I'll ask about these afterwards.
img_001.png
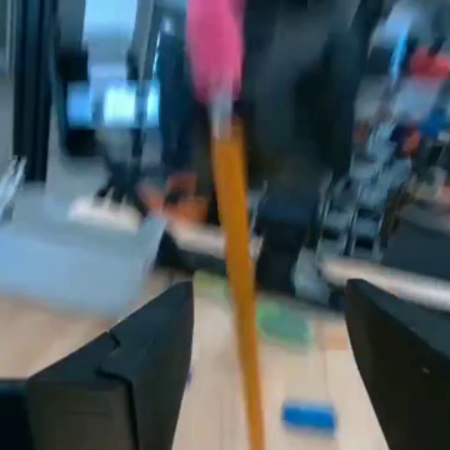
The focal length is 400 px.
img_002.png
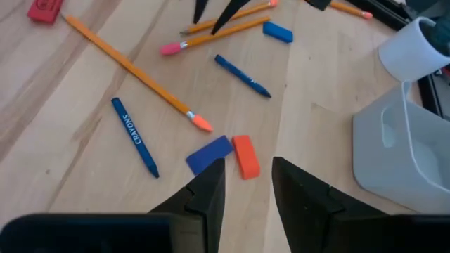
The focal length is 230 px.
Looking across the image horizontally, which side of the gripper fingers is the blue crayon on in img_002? Left.
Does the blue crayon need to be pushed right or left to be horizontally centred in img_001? Left.
